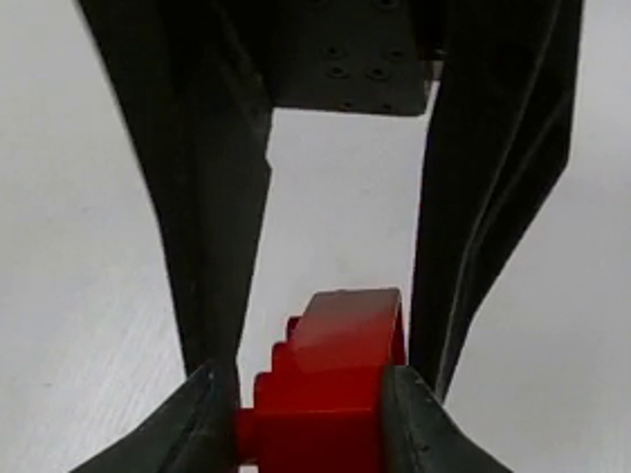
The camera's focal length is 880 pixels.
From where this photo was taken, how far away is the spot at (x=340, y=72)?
around 207mm
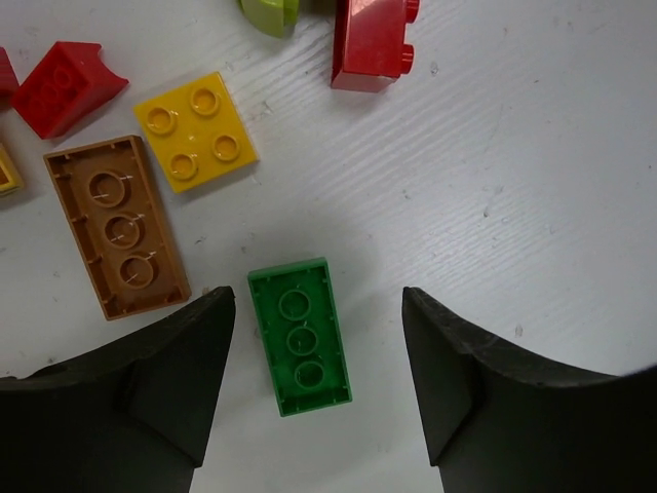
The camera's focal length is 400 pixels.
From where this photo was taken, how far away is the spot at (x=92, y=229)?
around 148mm
